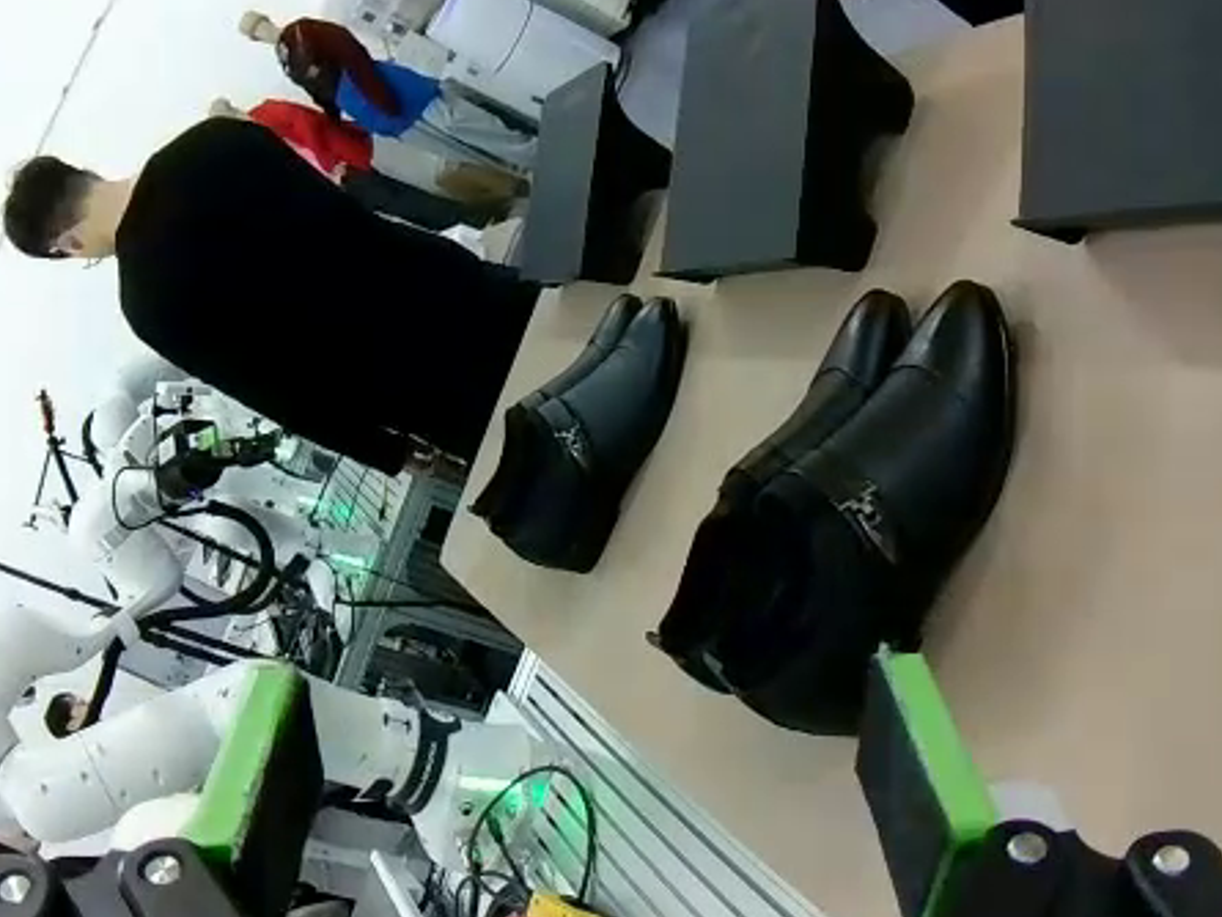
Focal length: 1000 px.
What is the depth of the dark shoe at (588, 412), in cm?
92.0
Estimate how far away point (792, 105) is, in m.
0.689
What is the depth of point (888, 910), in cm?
45.5
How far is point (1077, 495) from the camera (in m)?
0.454
